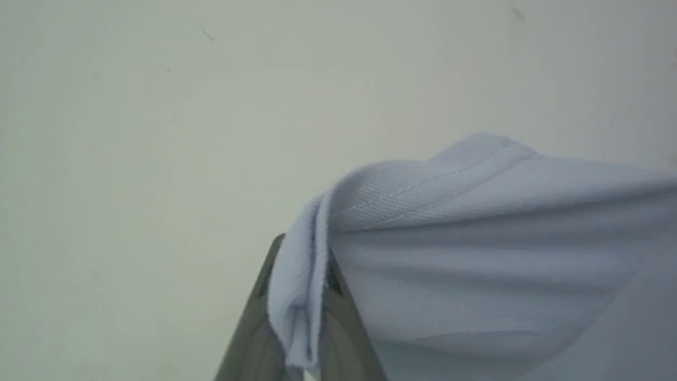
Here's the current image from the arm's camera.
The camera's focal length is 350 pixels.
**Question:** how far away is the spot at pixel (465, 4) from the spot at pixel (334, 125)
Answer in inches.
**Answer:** Best guess: 5.3 in.

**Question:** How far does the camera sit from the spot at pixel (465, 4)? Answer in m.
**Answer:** That's 0.269 m.

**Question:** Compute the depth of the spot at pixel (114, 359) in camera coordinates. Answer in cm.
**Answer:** Depth: 27.5 cm.

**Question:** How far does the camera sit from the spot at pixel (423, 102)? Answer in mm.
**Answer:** Its depth is about 277 mm.

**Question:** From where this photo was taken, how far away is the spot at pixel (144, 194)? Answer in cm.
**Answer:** It's about 30.0 cm away.

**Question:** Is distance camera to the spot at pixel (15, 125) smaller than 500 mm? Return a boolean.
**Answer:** true

